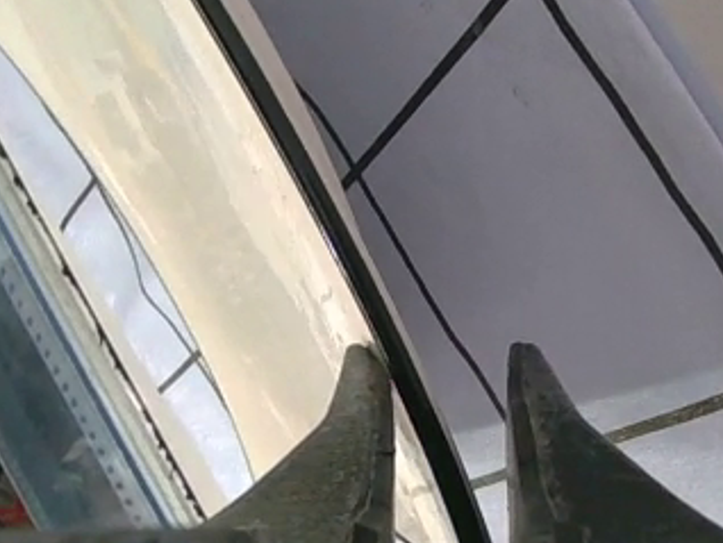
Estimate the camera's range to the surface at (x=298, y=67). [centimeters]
22.6 cm
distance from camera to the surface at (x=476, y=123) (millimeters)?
183 mm
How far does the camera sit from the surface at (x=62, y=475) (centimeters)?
69.9 cm
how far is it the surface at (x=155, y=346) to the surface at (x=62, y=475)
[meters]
0.349 m
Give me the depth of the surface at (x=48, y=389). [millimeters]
615 mm
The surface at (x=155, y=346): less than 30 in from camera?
Yes
